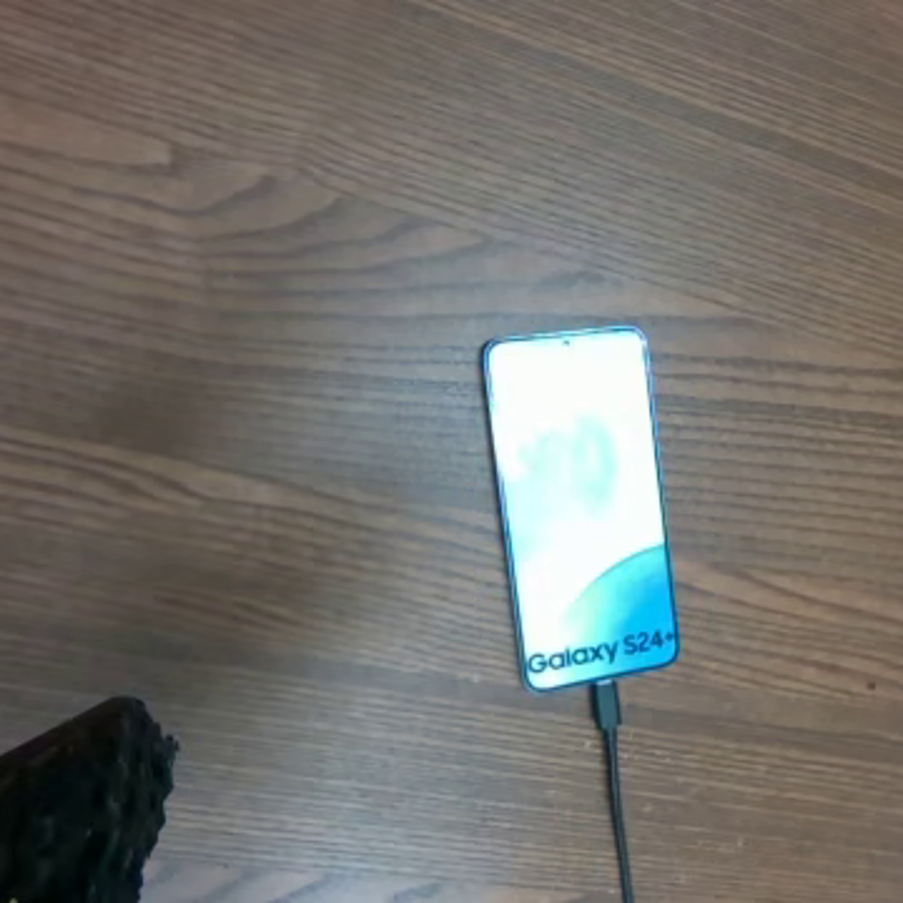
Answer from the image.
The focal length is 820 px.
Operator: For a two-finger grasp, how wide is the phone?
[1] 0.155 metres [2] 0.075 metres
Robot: 2
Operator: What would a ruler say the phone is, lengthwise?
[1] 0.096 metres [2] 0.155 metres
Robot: 2
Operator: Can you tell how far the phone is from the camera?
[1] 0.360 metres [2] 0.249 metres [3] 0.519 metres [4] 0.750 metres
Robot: 1
